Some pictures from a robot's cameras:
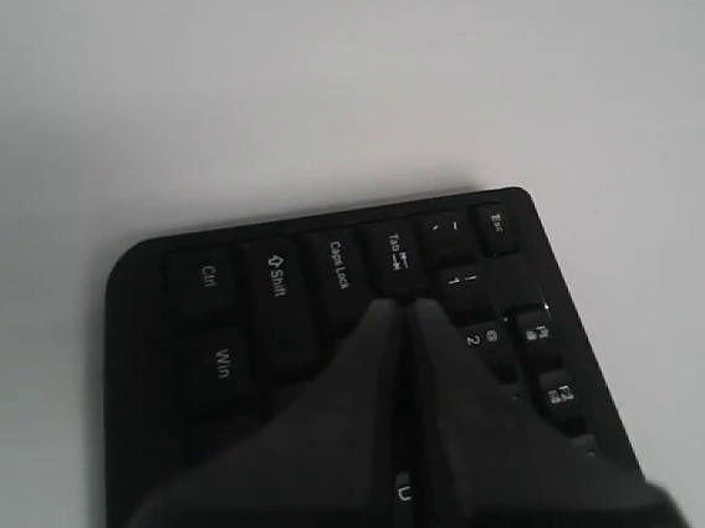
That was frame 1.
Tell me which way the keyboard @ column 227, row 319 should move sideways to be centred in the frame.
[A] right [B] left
A
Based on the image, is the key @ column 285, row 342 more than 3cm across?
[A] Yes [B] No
B
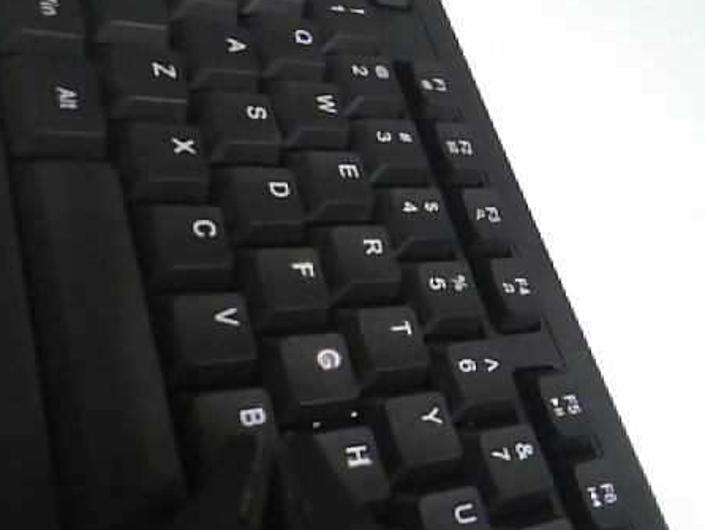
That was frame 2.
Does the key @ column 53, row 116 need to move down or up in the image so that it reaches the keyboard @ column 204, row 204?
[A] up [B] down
B
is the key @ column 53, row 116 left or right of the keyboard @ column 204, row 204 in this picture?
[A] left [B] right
A
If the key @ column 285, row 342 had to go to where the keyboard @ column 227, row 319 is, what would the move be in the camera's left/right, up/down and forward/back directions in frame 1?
1.6cm left, 0.6cm up and 0.0cm forward
